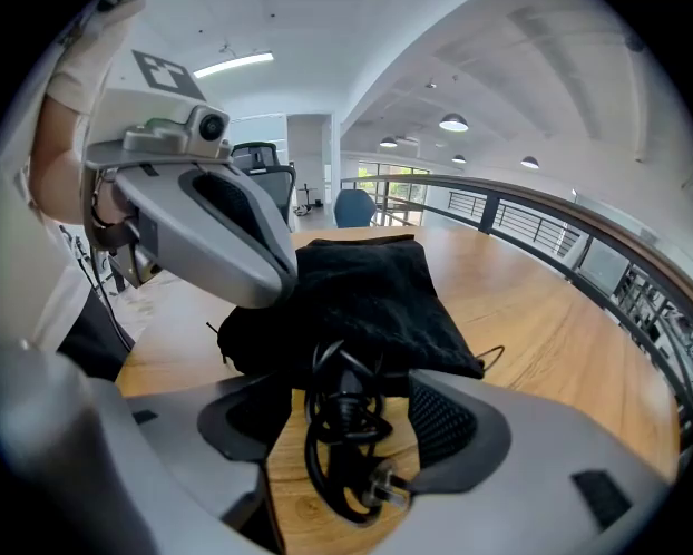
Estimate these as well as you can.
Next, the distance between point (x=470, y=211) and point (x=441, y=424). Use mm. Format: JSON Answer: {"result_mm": 7461}
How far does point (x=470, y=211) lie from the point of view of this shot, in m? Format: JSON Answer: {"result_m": 5.292}
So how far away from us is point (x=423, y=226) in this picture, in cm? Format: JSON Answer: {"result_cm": 57.3}
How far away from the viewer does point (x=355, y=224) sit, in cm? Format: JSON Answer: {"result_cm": 160.5}
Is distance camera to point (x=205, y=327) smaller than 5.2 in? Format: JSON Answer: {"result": false}
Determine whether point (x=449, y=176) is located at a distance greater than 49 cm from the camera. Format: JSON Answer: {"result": true}
